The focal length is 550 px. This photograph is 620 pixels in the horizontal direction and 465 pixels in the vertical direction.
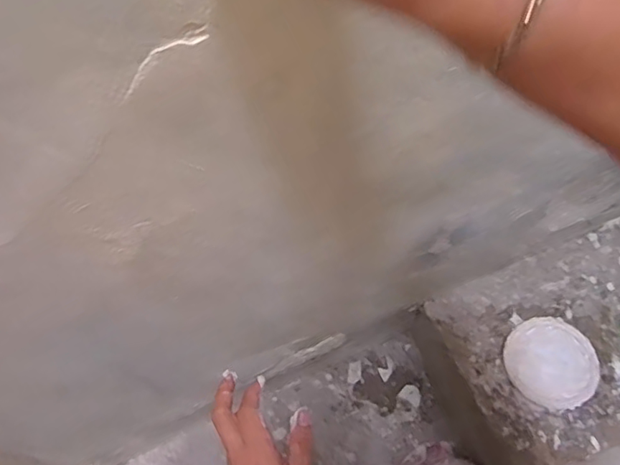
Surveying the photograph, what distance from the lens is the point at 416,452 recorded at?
46.74 inches

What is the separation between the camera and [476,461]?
1090 mm

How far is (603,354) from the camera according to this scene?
107.1 cm

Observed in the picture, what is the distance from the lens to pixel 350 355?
4.177 feet

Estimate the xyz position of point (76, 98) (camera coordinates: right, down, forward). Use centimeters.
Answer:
(-14.8, -8.5, 34.5)

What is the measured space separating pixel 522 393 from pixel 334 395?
1.345 feet

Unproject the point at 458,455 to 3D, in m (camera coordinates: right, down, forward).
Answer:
(0.308, 0.463, 1.135)

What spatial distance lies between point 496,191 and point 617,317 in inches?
20.37

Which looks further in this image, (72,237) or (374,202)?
(374,202)

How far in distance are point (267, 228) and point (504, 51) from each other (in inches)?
15.54

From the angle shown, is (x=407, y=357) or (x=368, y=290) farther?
(x=407, y=357)

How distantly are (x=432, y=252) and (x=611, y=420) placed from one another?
19.41 inches

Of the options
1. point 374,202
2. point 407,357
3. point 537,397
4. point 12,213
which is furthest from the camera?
point 407,357

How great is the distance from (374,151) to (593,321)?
0.795 meters

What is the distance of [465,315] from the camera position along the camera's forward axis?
3.612 feet

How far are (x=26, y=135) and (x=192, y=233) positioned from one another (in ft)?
0.669

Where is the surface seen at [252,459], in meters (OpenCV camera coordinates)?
(-0.050, 0.195, 0.469)

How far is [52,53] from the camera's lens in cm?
31.2

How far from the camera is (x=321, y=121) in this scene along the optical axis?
464mm

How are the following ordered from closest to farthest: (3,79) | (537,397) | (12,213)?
(3,79) < (12,213) < (537,397)

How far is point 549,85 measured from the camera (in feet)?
0.742

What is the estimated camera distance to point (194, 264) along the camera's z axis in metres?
0.580
